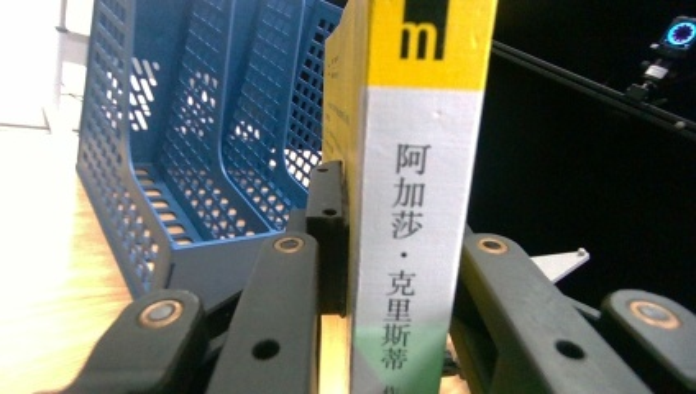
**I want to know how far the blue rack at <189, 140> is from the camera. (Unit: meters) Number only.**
0.40

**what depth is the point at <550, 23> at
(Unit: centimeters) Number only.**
114

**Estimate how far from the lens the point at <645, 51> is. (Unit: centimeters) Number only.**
101

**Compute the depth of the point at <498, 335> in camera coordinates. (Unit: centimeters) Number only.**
6

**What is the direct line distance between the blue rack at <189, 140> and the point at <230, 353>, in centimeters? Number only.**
39

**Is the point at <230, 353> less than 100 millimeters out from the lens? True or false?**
true

